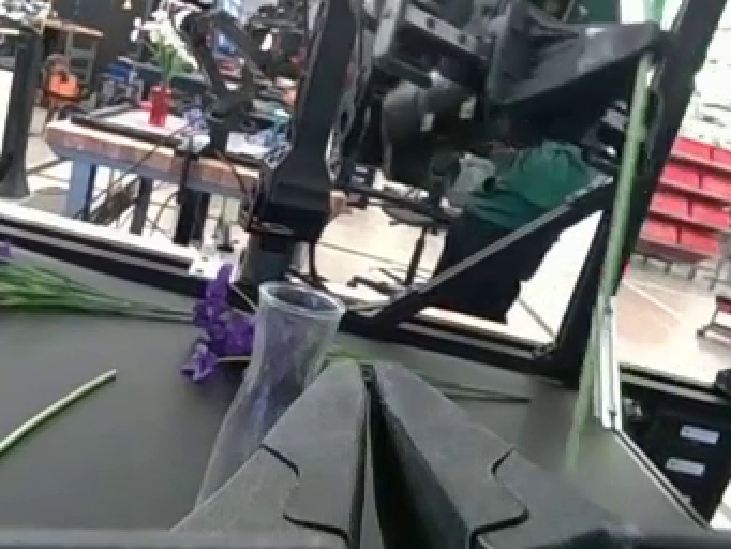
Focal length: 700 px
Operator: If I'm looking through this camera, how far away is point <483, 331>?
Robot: ~86.4 cm.
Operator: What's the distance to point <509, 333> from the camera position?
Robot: ~87.8 cm.
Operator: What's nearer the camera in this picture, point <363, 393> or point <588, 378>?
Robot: Point <363, 393>.
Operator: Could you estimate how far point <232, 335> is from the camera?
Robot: ~61.1 cm.
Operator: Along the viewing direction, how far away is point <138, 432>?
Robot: ~46.5 cm.
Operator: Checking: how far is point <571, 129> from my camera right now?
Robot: ~37.1 cm.
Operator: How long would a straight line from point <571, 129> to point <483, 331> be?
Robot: ~51.5 cm.
